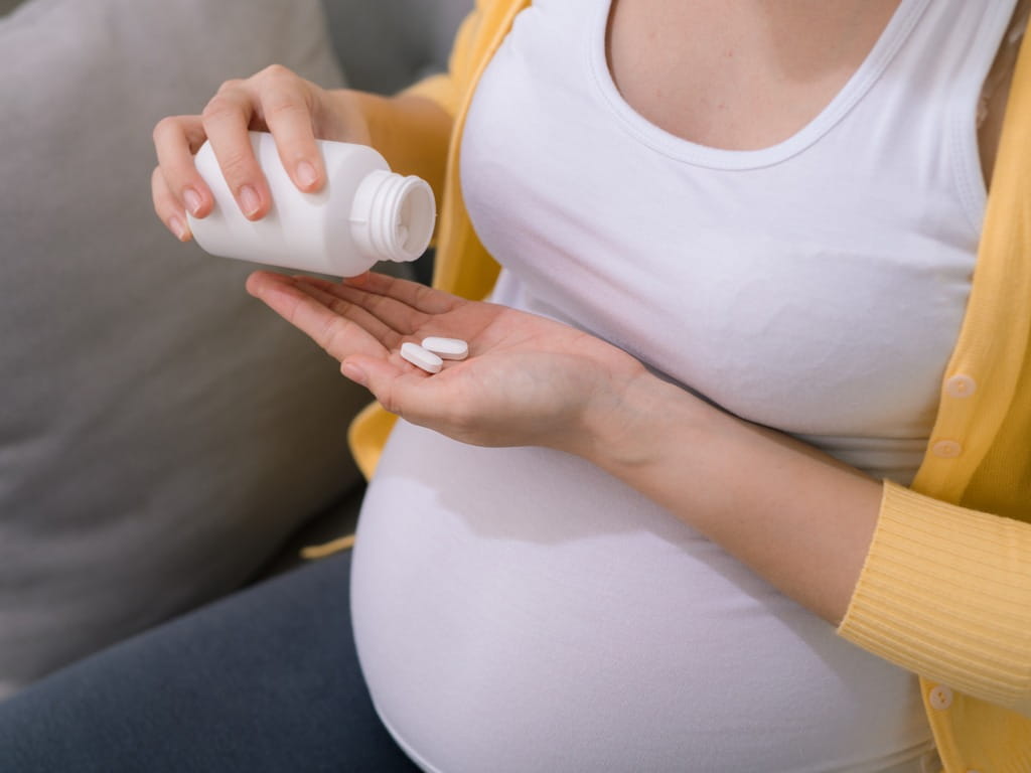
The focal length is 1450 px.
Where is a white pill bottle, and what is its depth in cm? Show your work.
Pixel: (319, 216)
Opposite edges: (187, 214), (435, 214)
Apparent size = 435 - 187 = 248 px
True size ≈ 10.3 cm
Depth = focal length × true size / apparent size = 1450 × 10.3 / 248 = 60.2 cm
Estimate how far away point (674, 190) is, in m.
0.633
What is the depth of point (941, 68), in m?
0.599
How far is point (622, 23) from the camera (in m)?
0.671
